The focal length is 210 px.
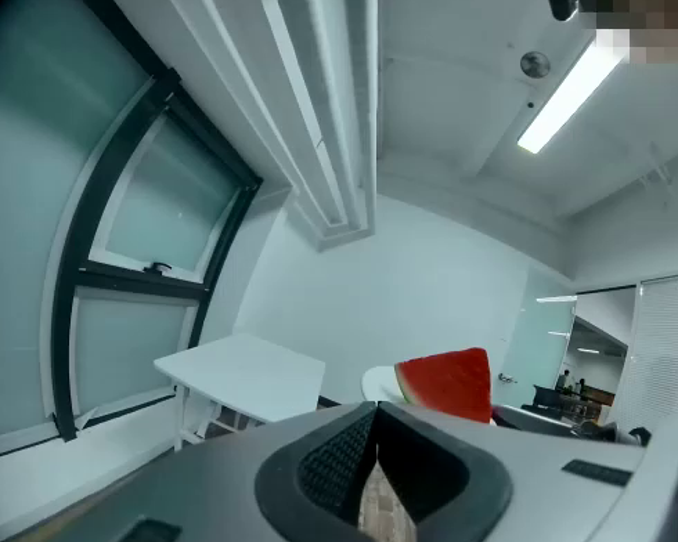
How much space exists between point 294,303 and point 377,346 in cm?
97.2

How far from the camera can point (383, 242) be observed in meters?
2.178

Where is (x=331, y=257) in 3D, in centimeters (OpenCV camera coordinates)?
(-8.2, -14.1, 225.0)

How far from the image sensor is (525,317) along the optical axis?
169.6 cm

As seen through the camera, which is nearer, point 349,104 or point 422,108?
point 349,104

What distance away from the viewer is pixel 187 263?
1.223 meters

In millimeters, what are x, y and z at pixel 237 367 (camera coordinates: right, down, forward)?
(-456, 406, 829)

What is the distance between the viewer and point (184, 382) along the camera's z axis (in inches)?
22.43

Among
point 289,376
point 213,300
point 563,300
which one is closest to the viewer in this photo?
point 289,376

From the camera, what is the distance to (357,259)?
86.22 inches

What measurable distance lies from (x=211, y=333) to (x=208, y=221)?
0.739 meters

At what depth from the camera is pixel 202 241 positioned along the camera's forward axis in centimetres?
128.9

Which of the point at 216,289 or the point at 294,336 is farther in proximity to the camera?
the point at 294,336

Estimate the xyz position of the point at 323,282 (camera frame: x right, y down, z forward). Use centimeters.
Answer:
(-16.8, 12.2, 219.5)

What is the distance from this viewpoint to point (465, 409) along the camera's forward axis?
11.3cm

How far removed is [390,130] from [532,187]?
1.934 m

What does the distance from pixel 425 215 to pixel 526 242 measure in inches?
51.15

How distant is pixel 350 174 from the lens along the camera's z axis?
4.787 ft

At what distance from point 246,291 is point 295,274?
72.6 centimetres

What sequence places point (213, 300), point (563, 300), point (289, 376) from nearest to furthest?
point (289, 376) → point (213, 300) → point (563, 300)

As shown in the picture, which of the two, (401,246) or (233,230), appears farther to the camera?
(401,246)

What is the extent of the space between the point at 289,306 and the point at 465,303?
1.830 meters

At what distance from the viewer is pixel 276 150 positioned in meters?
1.138
